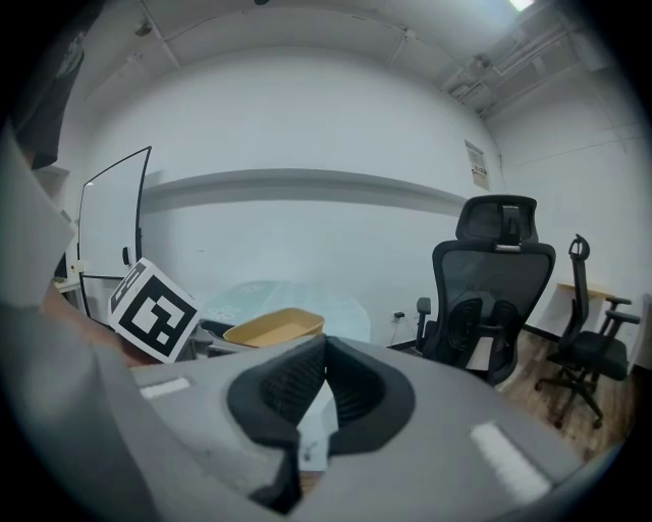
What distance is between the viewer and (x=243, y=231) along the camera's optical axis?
1.010 meters

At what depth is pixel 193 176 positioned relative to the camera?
76.9 centimetres

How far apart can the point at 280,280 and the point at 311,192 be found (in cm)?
68.5

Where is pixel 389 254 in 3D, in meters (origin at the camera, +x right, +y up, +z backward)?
(0.517, 0.051, -1.210)

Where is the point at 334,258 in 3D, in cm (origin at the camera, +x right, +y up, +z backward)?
(5.7, 1.5, -113.3)

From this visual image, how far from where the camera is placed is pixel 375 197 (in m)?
1.157

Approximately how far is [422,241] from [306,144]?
123.6 cm

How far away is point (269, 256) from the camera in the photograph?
41.53 inches

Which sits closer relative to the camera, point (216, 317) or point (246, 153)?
point (216, 317)

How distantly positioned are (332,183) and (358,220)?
0.349 m

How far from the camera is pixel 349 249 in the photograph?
114.8 centimetres

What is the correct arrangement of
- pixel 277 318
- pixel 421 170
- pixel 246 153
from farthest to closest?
pixel 421 170, pixel 246 153, pixel 277 318

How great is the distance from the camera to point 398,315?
125.7cm

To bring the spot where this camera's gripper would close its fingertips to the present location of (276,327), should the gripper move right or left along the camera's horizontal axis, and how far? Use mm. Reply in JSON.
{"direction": "left", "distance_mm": 104}

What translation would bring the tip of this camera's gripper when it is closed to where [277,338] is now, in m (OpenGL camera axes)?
(-0.092, -0.105, -0.174)

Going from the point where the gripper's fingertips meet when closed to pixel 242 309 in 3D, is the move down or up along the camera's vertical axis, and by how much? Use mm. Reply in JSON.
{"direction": "down", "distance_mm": 148}

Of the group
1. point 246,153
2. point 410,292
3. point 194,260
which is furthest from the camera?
point 410,292

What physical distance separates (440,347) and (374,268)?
2.383 feet

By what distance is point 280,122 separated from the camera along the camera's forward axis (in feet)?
2.753

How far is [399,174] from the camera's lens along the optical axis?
101.7cm

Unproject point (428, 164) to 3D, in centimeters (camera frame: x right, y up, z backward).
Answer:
(88.2, 83.4, -106.2)

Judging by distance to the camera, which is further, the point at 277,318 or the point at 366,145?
the point at 366,145

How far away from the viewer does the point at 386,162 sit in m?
0.993

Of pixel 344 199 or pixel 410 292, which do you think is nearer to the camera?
pixel 344 199

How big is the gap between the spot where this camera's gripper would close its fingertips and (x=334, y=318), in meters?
0.433

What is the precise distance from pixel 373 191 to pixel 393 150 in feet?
1.222

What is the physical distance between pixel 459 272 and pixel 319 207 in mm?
940
